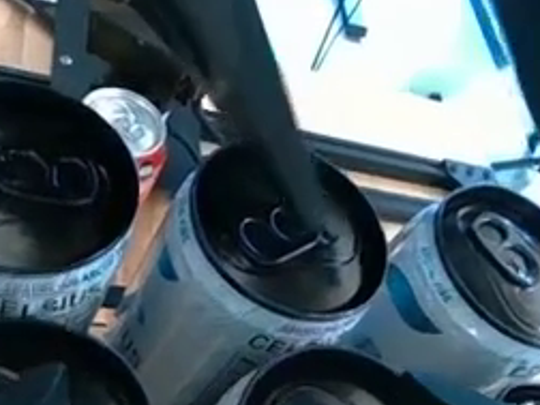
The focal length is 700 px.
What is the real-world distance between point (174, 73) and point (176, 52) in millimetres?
312

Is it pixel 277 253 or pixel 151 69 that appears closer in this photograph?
pixel 277 253

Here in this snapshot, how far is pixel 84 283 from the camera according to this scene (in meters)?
0.145

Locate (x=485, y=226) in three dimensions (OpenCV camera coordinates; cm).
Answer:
(6.1, 0.7, 20.8)

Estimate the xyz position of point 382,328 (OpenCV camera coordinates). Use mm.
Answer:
(33, 38, 207)

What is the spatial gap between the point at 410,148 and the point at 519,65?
56.1 centimetres

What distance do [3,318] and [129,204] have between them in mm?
41

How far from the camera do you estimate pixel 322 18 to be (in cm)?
247.2

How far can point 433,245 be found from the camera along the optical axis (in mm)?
194

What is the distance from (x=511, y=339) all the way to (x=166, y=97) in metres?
0.356

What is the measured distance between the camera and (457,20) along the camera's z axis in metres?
2.876

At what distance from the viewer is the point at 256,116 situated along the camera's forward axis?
147 mm

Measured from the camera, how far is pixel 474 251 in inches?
7.87

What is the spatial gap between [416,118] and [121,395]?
680 mm

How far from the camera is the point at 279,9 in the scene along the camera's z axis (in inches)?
94.12

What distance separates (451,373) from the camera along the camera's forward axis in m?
0.196

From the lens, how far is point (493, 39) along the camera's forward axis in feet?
9.531

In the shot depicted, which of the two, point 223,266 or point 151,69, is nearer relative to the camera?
point 223,266

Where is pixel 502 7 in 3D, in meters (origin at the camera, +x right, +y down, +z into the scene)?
(0.056, -0.047, 0.184)

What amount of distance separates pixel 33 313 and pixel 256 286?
0.167 feet
